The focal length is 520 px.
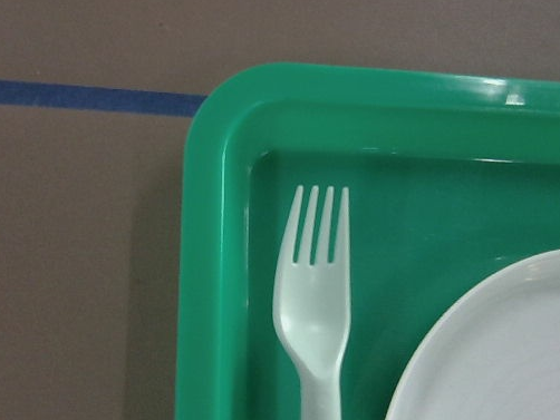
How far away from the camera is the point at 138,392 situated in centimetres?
19.6

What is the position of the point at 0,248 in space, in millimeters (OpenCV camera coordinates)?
(-106, 15, 199)

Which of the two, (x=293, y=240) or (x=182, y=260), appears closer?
(x=182, y=260)

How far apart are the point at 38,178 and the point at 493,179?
187mm

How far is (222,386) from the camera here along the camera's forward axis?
167mm

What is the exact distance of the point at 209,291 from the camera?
167 mm

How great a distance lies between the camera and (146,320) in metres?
0.201

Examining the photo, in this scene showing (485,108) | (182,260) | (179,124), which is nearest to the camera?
(182,260)

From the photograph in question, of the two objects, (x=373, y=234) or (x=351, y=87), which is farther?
(x=373, y=234)

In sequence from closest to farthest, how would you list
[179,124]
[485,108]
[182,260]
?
[182,260] < [485,108] < [179,124]

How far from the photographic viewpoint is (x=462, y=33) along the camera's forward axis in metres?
0.235

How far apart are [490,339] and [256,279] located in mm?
95

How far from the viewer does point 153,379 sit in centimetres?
19.8

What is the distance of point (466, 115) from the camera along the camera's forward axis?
19.5 centimetres

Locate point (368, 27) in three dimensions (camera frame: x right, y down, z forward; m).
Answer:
(0.039, -0.081, 0.230)

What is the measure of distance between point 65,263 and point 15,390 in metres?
0.050

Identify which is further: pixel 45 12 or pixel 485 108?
pixel 45 12

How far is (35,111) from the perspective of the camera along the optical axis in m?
0.208

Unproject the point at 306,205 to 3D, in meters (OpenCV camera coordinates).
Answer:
(0.011, -0.002, 0.208)

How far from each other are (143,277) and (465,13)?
0.184 metres

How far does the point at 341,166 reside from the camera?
213 millimetres

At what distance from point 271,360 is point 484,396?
0.275 ft

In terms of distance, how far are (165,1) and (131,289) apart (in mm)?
121
